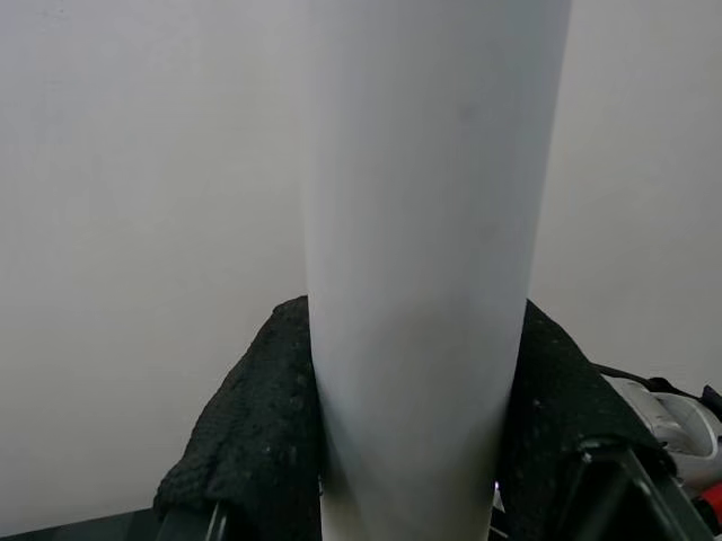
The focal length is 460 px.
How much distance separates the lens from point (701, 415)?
0.256 metres

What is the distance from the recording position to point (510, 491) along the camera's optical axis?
68 millimetres

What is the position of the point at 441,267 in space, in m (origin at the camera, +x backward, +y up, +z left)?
(-0.055, 0.000, -0.009)

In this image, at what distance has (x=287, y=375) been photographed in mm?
64

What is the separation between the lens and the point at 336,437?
0.068 metres

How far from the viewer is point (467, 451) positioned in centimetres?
6.7

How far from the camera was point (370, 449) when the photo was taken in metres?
0.066

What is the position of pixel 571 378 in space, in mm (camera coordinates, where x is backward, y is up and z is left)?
(-63, -15, -28)

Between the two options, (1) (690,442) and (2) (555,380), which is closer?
(2) (555,380)

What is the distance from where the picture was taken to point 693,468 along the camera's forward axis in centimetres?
24.2

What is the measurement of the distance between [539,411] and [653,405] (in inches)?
10.31

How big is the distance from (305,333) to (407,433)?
0.074 feet

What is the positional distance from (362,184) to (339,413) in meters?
0.033

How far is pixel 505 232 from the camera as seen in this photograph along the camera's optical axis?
0.057m

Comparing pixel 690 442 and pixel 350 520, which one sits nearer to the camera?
pixel 350 520

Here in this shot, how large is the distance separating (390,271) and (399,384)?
0.051ft
